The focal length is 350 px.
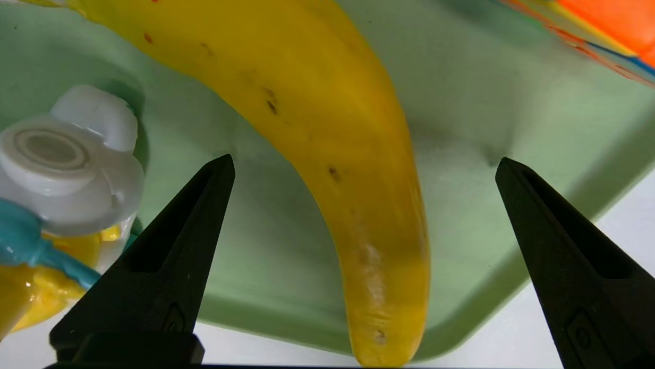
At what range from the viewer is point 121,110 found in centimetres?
10.7

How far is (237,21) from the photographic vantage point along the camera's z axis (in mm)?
76

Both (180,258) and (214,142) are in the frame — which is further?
(214,142)

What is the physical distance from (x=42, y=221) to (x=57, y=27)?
59 mm

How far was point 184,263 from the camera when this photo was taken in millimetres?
79

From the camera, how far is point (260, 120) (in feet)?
0.290

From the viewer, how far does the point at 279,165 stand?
130 mm

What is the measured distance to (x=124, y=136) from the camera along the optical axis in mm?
109

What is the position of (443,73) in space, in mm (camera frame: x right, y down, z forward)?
(37, -35, 109)

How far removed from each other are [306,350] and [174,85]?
0.540 ft

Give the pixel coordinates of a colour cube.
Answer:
(613, 27)

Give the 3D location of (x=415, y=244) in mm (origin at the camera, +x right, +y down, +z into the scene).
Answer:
(27, 18, 106)

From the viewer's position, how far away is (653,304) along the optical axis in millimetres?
64

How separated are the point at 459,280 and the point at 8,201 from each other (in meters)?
0.167

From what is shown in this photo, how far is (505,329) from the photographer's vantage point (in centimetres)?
18.8

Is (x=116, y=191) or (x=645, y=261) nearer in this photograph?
(x=116, y=191)

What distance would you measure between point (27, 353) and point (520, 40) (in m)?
0.309

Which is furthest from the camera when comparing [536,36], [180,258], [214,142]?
[214,142]
